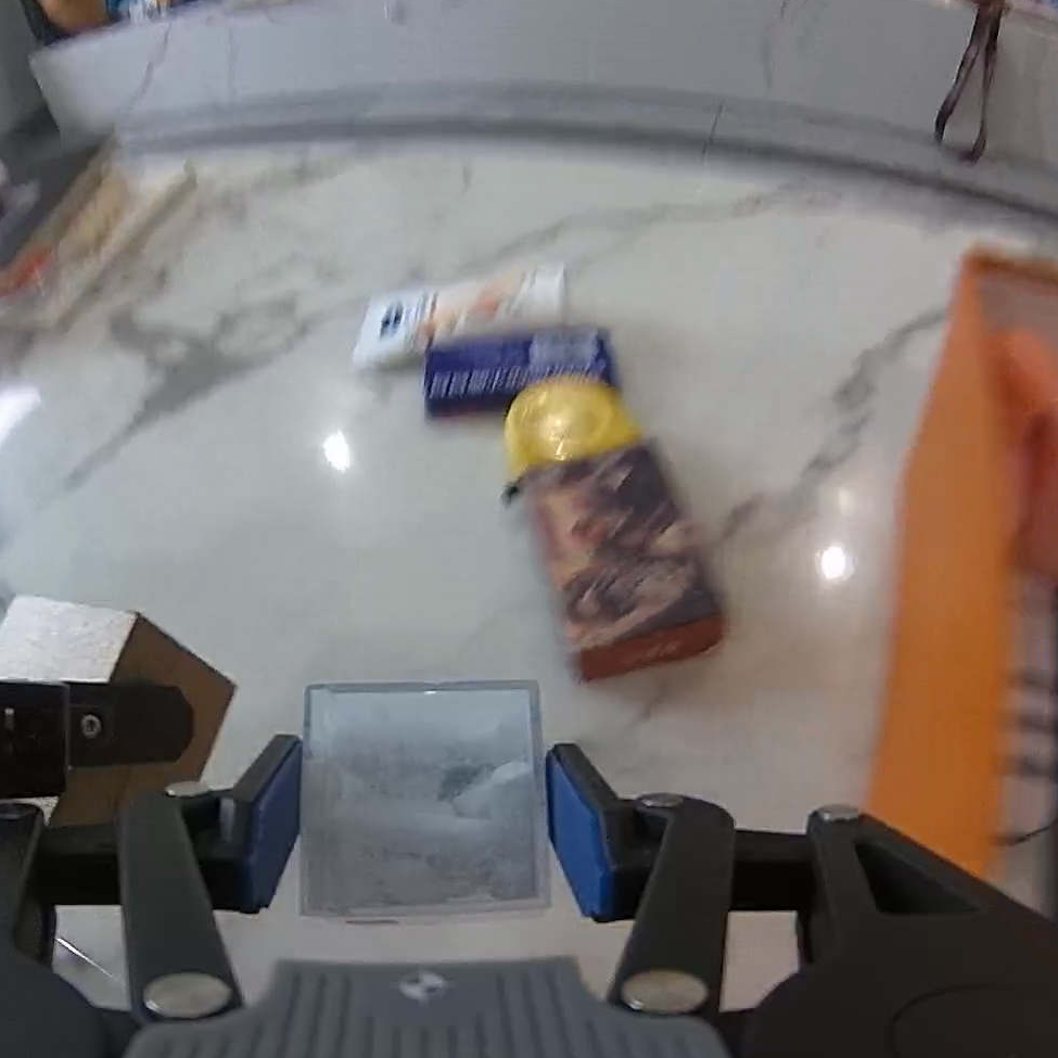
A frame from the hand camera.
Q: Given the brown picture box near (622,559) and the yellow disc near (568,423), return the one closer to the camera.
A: The brown picture box
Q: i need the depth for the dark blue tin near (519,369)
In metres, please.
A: 0.375 metres
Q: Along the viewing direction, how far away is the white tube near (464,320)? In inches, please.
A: 15.6 inches
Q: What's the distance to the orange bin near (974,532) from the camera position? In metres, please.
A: 0.177 metres
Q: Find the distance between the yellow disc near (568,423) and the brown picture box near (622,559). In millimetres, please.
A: 76 millimetres
